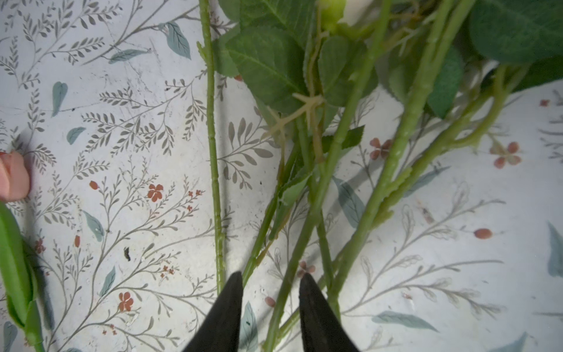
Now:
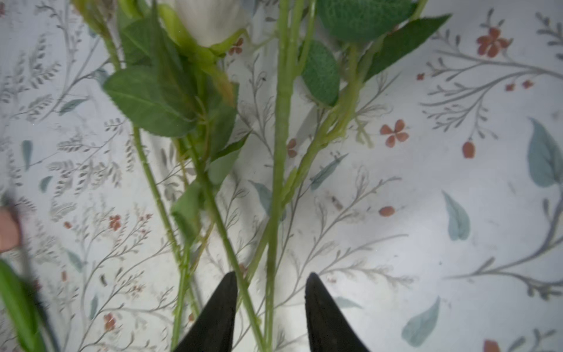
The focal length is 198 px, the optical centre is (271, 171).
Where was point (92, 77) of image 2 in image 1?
[160, 29]
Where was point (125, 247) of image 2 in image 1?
[162, 221]
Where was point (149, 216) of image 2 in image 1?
[199, 192]
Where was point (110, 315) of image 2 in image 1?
[127, 294]
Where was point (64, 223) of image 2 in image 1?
[90, 183]
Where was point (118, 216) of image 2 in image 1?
[160, 187]
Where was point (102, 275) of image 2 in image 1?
[126, 248]
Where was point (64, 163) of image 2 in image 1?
[104, 116]
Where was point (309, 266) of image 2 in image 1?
[383, 277]
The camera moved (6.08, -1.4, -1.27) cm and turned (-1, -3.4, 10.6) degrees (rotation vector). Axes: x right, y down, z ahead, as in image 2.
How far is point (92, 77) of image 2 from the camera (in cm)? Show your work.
Match in image 1: (160, 29)
Lens distortion: small, but non-square pixels can throw off triangulation
Depth by eye ≈ 17.6 cm
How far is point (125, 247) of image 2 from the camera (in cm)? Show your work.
Match in image 1: (162, 221)
Lens distortion: small
With the camera's turn undone = (162, 221) rotated by (1, 3.4, -10.6) degrees = (188, 233)
Shift in x = 188 - 125 = 63 px
Pixels from centre = 188 - 271 = -83 px
Depth = (focal length * move right - pixels from centre * move ahead) / shift = (198 * 6.08 - (-83) * (-1.27)) / 63 = (1203.84 - 105.41) / 63 = 1098.43 / 63 = 17.4 cm
